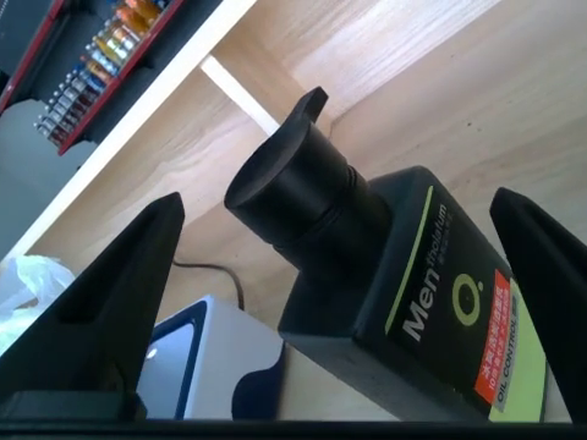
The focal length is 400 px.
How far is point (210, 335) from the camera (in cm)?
22.6
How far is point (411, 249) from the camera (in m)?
0.101
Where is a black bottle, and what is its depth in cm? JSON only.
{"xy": [405, 315], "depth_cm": 9.5}
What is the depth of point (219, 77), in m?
0.362
